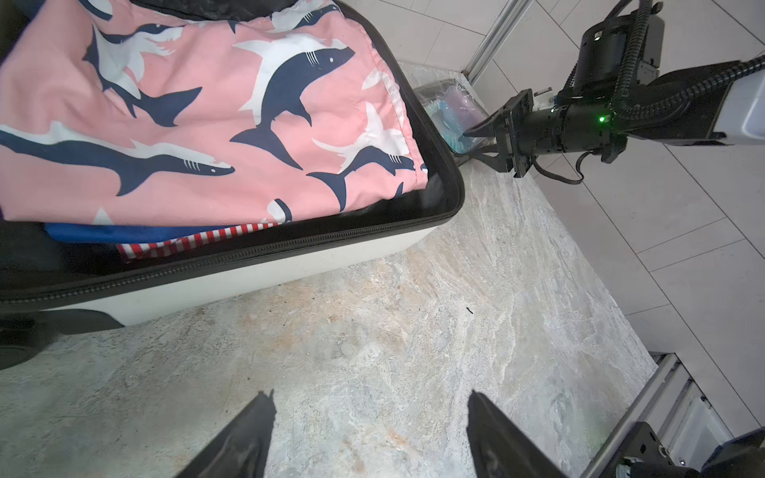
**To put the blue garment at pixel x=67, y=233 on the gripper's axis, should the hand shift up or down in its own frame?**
Up

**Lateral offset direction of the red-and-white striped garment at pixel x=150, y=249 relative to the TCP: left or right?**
Left

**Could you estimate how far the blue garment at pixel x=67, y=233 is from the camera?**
15.2 cm

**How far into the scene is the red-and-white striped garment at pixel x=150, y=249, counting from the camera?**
18.7 cm

